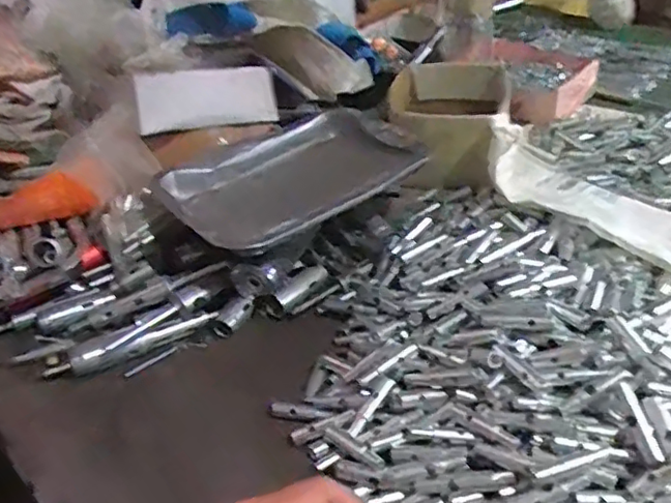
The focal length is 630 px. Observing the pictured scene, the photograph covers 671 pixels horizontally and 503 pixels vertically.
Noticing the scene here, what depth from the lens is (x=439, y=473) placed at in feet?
1.364

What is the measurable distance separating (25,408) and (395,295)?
33.0 cm

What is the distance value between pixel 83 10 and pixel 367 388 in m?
0.513

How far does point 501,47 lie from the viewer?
98.5cm

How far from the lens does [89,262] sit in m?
0.625

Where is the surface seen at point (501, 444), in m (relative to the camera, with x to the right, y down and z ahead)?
(0.110, 0.128, 0.416)

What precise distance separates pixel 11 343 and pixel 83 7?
1.201 ft

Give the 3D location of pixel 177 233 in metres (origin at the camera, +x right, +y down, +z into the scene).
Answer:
(-0.155, -0.018, 0.617)

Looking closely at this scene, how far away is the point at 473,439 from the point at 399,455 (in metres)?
0.053

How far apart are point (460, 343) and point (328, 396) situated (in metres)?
0.112

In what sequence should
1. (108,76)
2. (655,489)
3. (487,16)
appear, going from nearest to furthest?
(655,489) → (108,76) → (487,16)

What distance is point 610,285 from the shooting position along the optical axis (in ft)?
1.575

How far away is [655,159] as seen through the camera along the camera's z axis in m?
0.740

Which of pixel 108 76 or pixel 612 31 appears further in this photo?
pixel 612 31

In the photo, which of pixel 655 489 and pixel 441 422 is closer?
pixel 655 489

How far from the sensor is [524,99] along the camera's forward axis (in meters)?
0.880

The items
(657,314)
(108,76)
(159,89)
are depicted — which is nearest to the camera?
(657,314)

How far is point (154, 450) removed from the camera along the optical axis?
22.05 inches

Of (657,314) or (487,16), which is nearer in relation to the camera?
(657,314)

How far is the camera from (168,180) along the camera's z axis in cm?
62.0

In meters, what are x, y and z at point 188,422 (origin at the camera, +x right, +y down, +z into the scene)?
(-0.131, 0.153, 0.561)

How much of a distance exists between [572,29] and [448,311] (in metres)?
0.912

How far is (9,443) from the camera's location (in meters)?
0.534
